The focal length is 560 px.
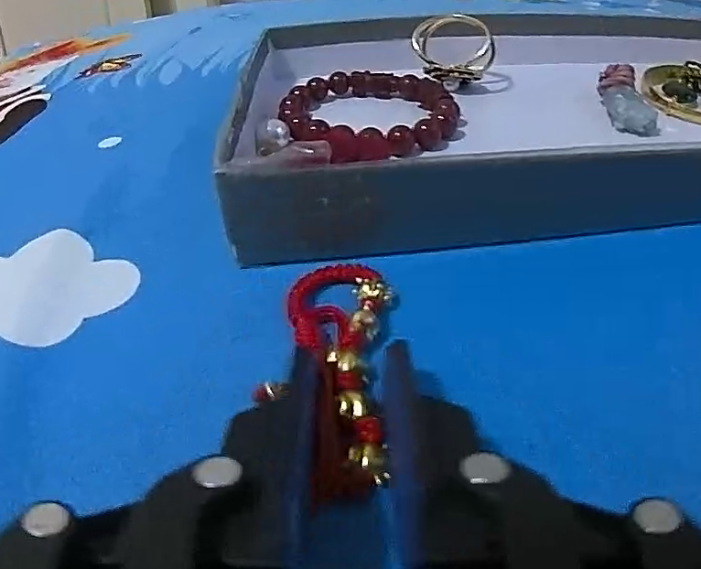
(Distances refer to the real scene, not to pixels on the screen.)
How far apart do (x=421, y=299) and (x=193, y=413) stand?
69mm

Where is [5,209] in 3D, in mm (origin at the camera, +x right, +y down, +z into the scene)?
(-154, -30, 217)

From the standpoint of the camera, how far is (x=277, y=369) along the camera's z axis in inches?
5.57

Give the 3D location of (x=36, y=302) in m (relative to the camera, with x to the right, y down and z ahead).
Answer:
(-0.103, 0.008, 0.166)

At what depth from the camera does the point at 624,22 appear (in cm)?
28.5

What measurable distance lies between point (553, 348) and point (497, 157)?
5.5 cm

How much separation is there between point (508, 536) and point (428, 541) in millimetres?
11

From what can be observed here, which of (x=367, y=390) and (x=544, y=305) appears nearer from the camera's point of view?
(x=367, y=390)

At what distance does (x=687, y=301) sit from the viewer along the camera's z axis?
0.146 metres

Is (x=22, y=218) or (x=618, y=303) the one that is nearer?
(x=618, y=303)

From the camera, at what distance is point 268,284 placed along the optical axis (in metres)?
0.168

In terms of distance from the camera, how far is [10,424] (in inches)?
5.01

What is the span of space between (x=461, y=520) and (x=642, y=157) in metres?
0.128

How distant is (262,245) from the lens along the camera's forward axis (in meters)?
0.167

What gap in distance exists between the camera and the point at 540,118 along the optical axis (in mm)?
240

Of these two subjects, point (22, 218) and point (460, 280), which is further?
point (22, 218)

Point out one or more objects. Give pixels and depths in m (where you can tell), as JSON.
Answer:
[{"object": "dark red bead bracelet", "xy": [368, 109]}, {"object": "gold ring", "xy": [454, 42]}, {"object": "round gold pendant", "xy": [697, 96], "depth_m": 0.238}, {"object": "small grey-blue charm", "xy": [628, 106], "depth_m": 0.221}, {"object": "grey tray", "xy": [536, 196], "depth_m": 0.160}]

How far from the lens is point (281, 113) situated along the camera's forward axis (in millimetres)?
240
